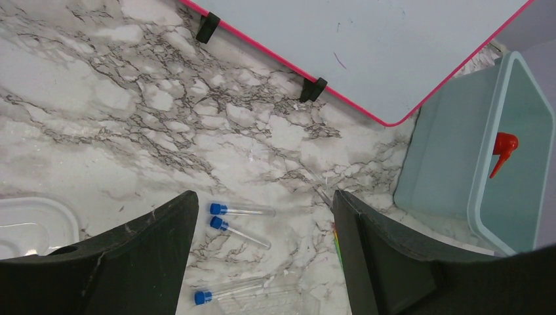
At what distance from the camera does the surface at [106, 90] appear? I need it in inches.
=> 10.7 in
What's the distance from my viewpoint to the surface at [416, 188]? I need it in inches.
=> 18.0 in
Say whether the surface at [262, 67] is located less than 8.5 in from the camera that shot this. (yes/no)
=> no
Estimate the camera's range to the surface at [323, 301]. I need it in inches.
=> 16.2 in
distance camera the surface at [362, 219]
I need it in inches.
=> 4.0 in
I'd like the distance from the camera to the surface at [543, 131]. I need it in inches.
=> 20.2 in
